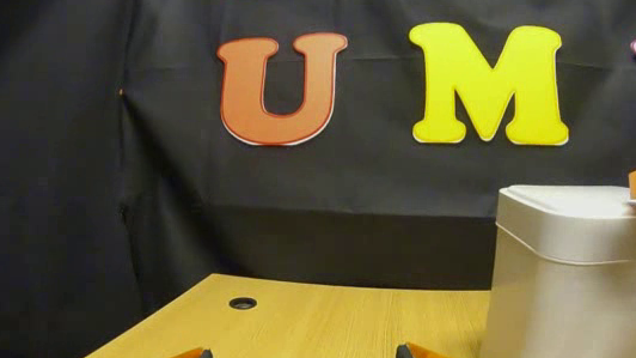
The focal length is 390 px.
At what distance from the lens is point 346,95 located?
0.851 meters

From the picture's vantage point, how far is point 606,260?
0.756 feet

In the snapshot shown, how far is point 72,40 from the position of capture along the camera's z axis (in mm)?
712

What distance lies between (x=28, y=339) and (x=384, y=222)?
84.6 centimetres

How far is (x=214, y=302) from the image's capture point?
63.5 centimetres

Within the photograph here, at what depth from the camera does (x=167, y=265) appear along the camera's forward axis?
90.0 cm

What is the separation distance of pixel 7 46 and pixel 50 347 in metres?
0.770

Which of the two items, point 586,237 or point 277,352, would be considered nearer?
point 586,237

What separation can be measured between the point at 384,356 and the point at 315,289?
0.878 feet

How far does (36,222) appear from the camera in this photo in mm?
649

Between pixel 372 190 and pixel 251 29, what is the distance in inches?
21.55

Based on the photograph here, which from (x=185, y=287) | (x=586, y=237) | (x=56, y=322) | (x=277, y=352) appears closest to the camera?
(x=586, y=237)

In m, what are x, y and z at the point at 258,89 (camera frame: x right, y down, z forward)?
(-0.141, -0.245, 0.886)

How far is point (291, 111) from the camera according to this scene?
875mm

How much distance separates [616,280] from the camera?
23.0 cm

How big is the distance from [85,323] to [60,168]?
42.0 cm

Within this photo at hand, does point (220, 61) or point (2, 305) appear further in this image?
point (220, 61)

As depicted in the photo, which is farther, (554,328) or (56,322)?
(56,322)

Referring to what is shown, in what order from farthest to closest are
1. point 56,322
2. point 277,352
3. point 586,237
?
point 56,322
point 277,352
point 586,237

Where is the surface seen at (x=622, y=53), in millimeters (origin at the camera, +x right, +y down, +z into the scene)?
(755, -366, 677)

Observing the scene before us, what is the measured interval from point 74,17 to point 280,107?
22.93 inches

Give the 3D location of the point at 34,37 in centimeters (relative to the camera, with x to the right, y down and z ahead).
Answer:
(-63.0, -36.9, 62.5)

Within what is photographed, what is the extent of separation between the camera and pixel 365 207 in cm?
80.3
